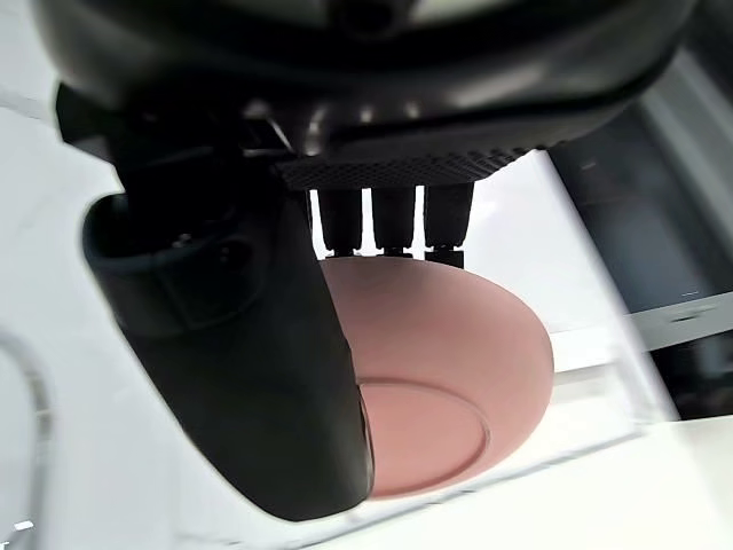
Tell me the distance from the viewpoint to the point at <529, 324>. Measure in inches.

roughly 4.6 in

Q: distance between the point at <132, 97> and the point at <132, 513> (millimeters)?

roughly 600 mm

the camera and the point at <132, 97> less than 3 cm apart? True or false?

false

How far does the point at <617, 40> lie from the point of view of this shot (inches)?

roughly 1.7 in

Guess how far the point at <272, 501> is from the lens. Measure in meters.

roughly 0.078 m

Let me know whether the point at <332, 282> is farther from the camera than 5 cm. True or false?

true

